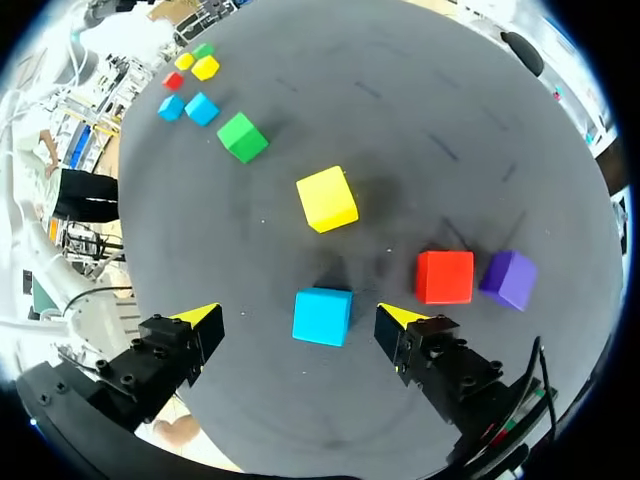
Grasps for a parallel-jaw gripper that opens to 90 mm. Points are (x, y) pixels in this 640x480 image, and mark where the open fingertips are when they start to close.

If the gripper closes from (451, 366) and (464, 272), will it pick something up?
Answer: No

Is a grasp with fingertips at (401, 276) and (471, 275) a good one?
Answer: Yes

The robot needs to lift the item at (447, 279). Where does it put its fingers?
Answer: [[396, 276], [475, 275]]

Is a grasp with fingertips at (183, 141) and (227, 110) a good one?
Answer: No

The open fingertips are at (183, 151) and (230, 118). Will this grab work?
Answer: No

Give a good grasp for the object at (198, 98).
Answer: [[191, 127], [220, 98]]

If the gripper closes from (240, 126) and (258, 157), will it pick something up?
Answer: Yes

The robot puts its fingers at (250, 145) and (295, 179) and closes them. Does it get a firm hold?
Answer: No

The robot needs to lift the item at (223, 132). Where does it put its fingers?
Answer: [[227, 160], [268, 124]]

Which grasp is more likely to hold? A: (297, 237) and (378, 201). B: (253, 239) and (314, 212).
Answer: A

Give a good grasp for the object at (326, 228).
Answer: [[298, 218], [367, 192]]

